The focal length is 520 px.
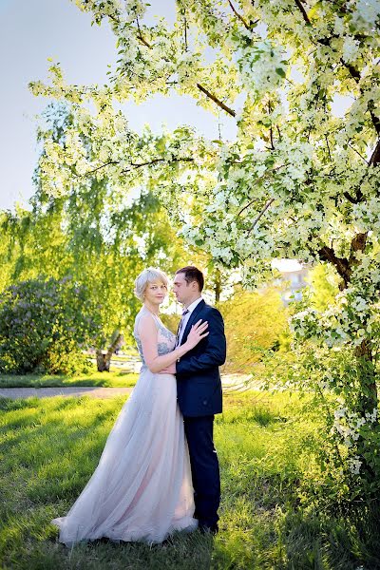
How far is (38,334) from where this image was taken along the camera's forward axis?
15.4 m

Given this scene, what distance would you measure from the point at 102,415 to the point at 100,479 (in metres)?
4.33

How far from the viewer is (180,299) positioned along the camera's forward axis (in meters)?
4.28

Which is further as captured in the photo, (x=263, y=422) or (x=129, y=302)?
(x=129, y=302)

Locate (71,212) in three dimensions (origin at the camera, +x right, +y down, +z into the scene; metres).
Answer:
(-3.96, -2.43, 17.30)

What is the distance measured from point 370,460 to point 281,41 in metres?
3.80

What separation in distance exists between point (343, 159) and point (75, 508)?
3.38 meters

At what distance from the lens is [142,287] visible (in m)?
4.31

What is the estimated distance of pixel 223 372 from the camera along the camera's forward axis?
9844 mm

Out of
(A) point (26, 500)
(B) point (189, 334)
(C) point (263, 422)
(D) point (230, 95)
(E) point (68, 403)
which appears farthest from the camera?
(E) point (68, 403)

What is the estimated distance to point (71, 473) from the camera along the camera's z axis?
17.6ft

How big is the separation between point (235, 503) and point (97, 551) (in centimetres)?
143

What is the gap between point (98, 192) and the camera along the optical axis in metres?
17.4

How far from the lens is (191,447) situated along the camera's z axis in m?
4.11

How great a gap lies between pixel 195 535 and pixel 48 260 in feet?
49.4

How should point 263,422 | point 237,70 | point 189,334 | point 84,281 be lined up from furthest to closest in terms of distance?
point 84,281, point 263,422, point 189,334, point 237,70

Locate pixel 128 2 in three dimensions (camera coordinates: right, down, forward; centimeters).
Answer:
(-54, -251, 459)

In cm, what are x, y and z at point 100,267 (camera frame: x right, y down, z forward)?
(-297, -58, 1709)

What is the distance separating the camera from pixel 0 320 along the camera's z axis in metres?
15.6

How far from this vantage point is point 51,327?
1552cm

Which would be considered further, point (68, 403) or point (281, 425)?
point (68, 403)

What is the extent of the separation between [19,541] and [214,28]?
4.66m

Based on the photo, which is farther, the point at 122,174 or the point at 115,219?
the point at 115,219
